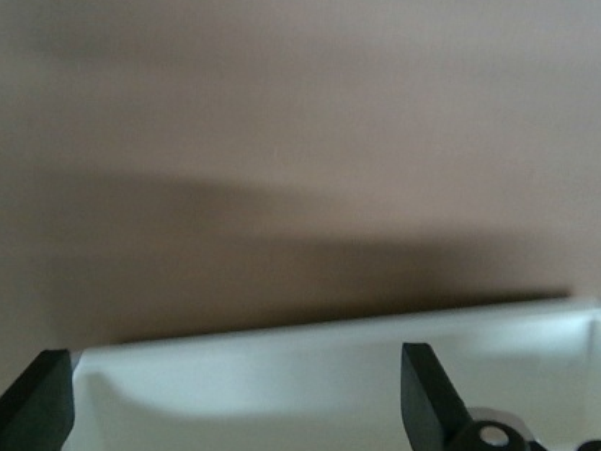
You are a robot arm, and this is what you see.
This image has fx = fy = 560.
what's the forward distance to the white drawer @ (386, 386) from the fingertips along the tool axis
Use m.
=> 0.097m.
